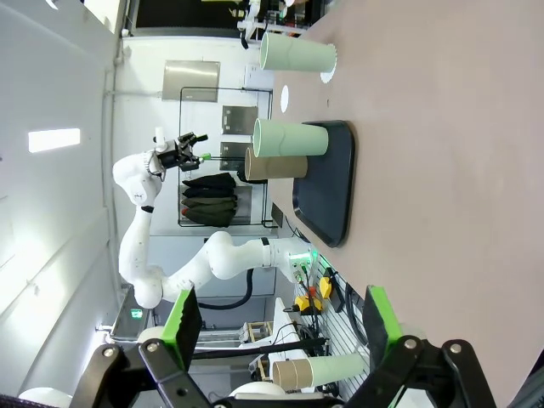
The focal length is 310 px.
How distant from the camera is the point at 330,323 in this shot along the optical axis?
1.006m

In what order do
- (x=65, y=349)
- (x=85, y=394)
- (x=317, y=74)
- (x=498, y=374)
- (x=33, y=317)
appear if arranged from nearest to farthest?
(x=85, y=394), (x=498, y=374), (x=317, y=74), (x=33, y=317), (x=65, y=349)

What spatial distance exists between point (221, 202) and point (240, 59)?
6.983 feet

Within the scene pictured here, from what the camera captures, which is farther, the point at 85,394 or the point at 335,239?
the point at 335,239

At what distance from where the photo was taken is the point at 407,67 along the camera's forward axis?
0.382 m

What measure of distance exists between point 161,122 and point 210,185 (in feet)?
3.805

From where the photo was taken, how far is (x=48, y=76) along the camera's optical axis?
1.922 meters

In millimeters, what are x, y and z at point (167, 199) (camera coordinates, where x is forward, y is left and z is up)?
(4338, 1572, 229)

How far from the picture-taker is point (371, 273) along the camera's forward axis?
500 millimetres

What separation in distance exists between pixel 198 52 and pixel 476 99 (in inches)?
175.96

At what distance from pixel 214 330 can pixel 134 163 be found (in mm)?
4918

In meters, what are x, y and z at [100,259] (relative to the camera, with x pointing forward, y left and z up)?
(3.709, 2.362, -0.611)

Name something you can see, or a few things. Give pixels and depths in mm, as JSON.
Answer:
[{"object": "coaster", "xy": [325, 80], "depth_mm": 676}, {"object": "mint cup", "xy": [297, 53], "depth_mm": 586}]

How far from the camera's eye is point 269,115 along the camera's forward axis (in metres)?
4.393

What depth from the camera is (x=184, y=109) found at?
408.4cm

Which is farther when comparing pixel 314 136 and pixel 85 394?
pixel 314 136

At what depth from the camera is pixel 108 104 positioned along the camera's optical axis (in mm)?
3622

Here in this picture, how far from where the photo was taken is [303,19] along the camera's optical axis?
2.741 meters
